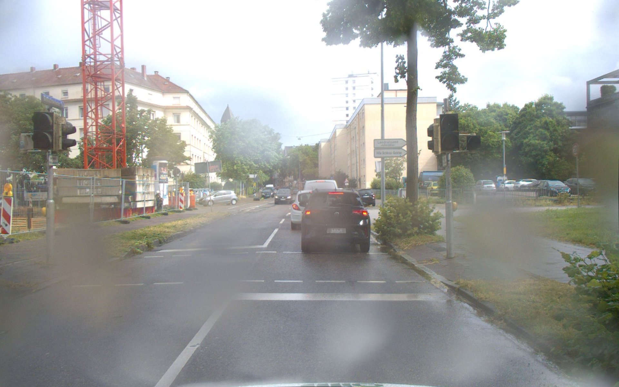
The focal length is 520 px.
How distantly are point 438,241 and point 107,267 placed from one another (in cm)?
821

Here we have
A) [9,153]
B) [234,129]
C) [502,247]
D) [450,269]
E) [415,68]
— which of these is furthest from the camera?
[234,129]

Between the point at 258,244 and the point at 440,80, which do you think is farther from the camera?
the point at 440,80

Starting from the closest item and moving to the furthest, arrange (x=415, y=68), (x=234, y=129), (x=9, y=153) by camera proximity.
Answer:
(x=415, y=68), (x=9, y=153), (x=234, y=129)

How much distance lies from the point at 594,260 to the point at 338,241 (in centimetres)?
857

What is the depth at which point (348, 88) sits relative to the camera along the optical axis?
21119 mm

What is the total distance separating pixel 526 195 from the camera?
115 feet

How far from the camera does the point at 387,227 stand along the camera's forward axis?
14.9m

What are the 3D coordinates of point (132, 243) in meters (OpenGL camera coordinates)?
(-5.07, -1.40, -14.48)

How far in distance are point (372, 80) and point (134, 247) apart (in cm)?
1155

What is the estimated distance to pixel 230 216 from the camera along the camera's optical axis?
31.2 m

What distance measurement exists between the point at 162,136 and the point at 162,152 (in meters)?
1.79

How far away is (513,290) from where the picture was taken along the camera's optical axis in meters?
7.30

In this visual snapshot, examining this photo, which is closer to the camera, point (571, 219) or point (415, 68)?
point (415, 68)

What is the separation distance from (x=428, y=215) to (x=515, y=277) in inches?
257

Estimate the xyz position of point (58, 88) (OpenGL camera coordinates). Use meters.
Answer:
(-36.89, 13.97, -75.10)

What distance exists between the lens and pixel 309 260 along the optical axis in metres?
12.8

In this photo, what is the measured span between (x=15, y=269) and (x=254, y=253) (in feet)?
16.8

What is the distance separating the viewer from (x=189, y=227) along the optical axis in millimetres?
21245

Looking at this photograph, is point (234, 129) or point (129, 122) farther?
point (234, 129)

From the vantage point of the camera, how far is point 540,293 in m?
6.95

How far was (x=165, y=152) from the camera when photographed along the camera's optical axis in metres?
45.2

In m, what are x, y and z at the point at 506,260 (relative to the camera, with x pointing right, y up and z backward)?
(3.72, -1.29, -10.08)
